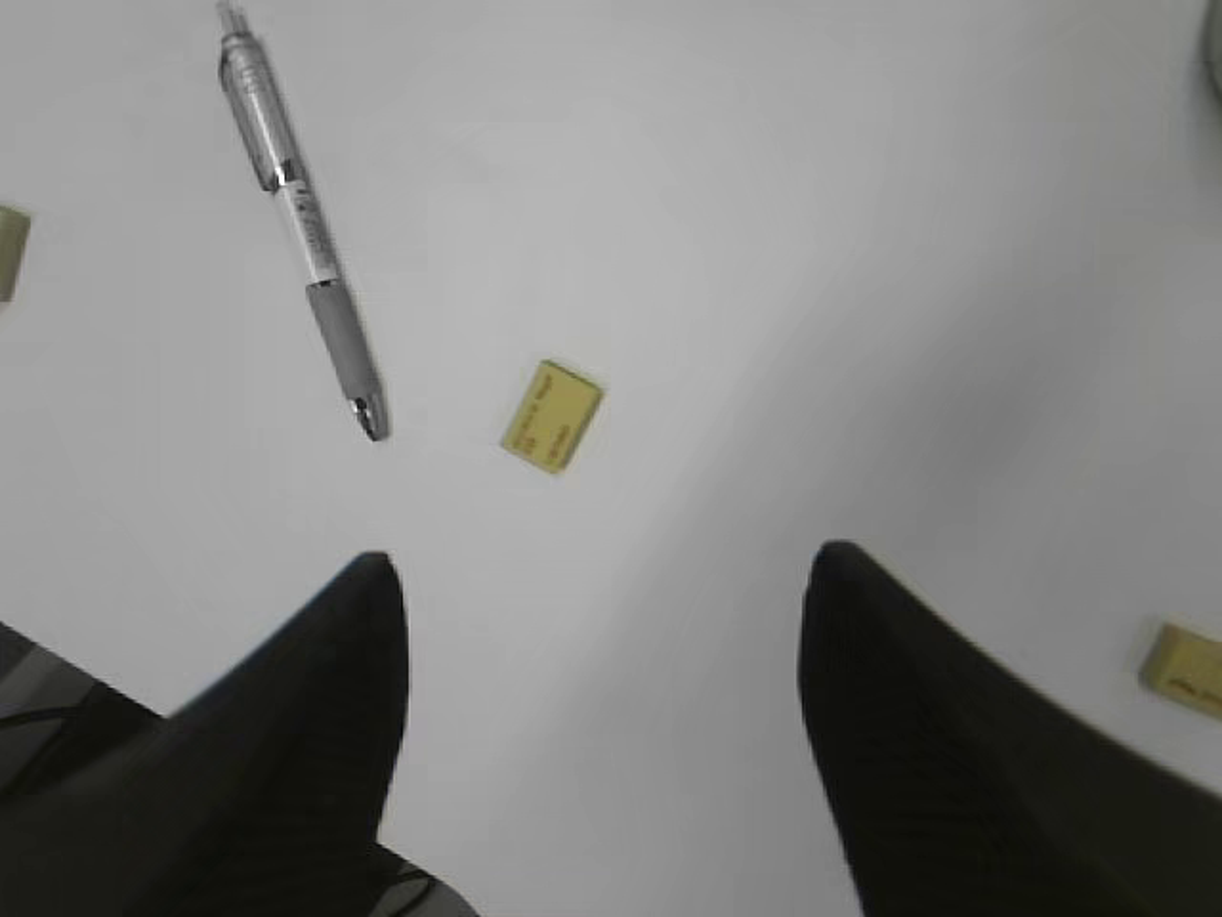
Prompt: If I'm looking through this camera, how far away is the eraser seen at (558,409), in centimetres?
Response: ~30.2cm.

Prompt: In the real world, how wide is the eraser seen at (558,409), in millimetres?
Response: ~22mm.

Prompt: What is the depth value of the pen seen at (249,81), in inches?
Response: ~11.8in.

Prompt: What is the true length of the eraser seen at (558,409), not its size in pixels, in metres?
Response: ~0.033m.

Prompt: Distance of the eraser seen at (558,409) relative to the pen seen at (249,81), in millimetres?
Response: ~143mm.

